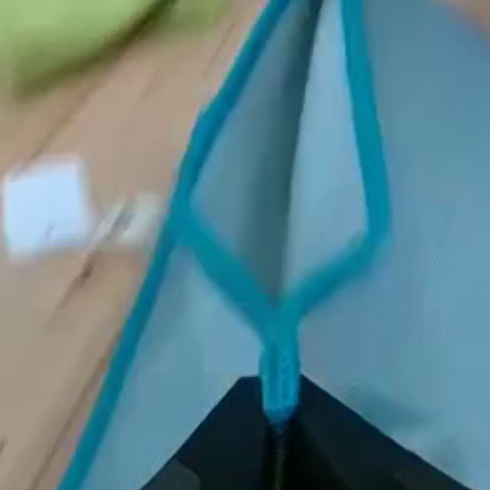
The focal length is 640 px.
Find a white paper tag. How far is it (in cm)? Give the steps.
Position in the image: (46, 205)
Edge pixels: (2, 213), (90, 198)
Span in pixels = sqrt((90 - 2)^2 + (213 - 198)^2) = 89 px
True span ≈ 3.7 cm
Distance = focal length * true span / span in pixels = 640 * 3.7 / 89 = 26.6 cm
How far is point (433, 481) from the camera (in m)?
0.07
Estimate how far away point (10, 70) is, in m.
0.30
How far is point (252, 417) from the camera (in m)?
0.09
